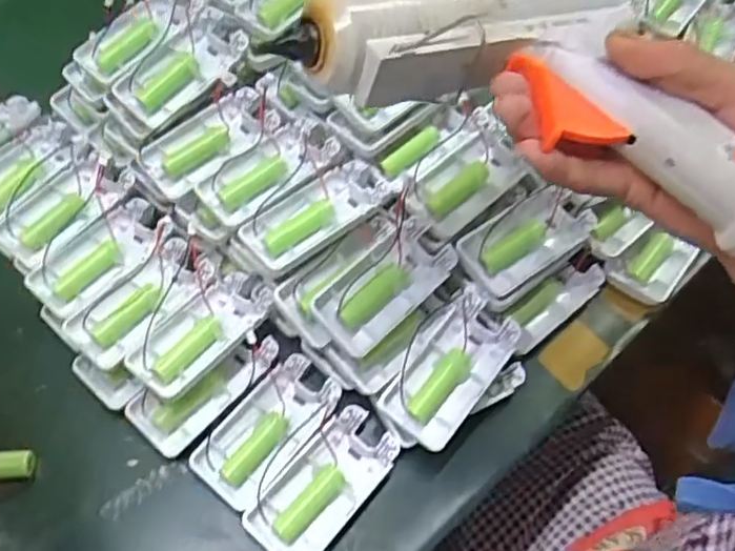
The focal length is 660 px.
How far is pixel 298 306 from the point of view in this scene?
0.401 metres

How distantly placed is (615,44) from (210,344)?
0.270 metres

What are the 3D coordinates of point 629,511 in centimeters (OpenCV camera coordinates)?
(21.8, 19.8, 57.2)

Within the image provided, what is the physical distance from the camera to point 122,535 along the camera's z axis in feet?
1.212

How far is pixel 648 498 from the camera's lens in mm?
585

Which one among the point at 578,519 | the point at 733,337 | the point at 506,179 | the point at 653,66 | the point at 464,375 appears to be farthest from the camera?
the point at 733,337

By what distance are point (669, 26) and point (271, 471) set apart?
45.2 centimetres

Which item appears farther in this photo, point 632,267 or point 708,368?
point 708,368

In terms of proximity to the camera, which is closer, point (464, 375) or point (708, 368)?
point (464, 375)

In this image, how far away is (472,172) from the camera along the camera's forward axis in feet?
1.441

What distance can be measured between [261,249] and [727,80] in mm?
255

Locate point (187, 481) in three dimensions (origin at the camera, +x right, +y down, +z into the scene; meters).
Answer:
(-0.106, 0.121, 0.383)

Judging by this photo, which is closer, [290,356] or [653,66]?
[653,66]

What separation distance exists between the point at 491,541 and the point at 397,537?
0.787ft

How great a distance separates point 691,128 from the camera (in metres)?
0.276

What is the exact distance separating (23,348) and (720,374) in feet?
3.827

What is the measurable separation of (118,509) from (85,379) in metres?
0.080

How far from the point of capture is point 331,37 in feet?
0.830

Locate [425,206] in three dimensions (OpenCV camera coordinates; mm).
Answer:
(37, -44, 431)

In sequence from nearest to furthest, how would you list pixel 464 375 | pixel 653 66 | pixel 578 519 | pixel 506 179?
pixel 653 66
pixel 464 375
pixel 506 179
pixel 578 519

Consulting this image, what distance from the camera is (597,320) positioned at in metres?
0.468

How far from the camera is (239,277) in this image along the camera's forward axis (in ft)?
1.410

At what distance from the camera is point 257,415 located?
15.96 inches
